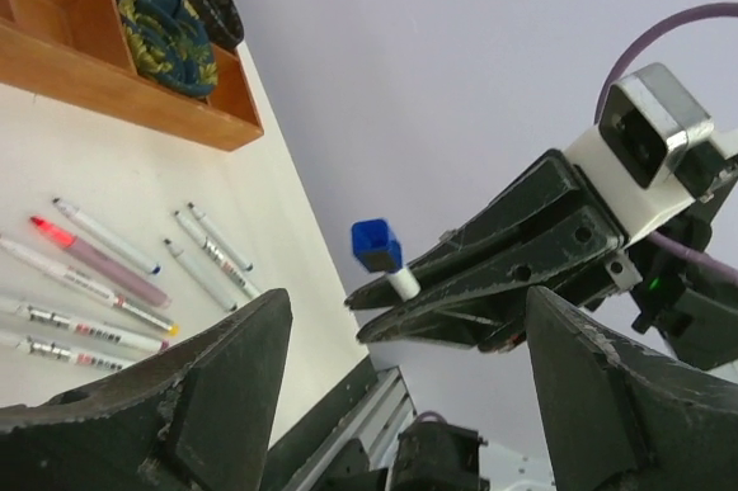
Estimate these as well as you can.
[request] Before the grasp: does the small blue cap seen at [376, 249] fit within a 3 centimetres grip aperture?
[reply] yep
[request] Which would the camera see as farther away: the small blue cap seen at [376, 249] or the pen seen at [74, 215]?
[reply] the pen
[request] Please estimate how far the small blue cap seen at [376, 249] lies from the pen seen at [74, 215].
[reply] about 26.2 centimetres
